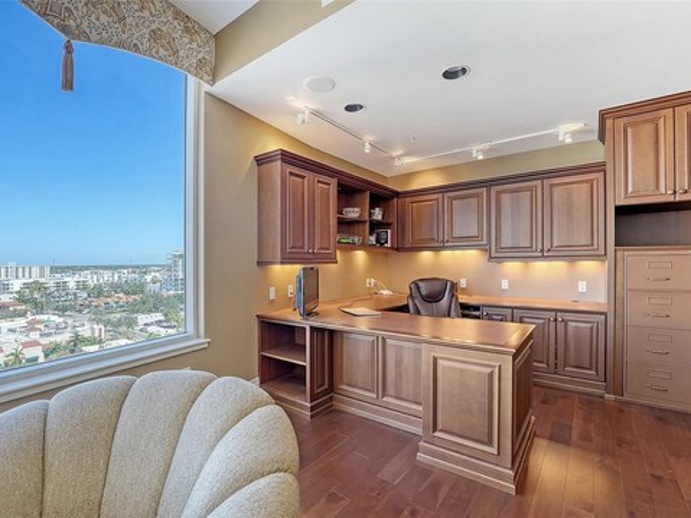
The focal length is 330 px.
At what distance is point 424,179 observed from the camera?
16.1ft

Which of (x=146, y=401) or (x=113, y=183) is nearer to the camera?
(x=146, y=401)

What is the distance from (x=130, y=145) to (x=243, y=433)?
229cm

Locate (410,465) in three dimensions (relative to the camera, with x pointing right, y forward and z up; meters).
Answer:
(0.41, 2.13, -1.32)

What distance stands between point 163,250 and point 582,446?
3360mm

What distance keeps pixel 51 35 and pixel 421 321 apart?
3.06 m

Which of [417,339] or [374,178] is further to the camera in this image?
[374,178]

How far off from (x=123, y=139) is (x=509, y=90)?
9.67 ft

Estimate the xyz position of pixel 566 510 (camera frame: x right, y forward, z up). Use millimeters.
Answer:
(1144, 1755, -1305)

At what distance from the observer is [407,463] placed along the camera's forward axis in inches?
84.6

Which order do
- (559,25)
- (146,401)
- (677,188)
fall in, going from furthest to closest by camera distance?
(677,188), (559,25), (146,401)

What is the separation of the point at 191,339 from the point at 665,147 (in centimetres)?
427

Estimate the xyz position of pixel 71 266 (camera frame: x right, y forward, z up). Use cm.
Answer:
(-172, 204, -5)

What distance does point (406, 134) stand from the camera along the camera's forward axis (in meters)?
3.61

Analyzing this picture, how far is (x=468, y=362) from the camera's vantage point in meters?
2.05

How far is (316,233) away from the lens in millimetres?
3398

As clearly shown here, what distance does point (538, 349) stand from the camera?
3.49 metres

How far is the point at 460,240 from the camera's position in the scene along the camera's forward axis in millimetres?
4297

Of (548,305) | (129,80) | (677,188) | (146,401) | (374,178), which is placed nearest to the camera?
(146,401)

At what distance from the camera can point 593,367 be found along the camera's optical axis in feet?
10.6

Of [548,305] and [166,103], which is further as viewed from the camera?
[548,305]

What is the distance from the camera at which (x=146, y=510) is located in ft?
3.40

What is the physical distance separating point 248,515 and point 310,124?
10.7 ft
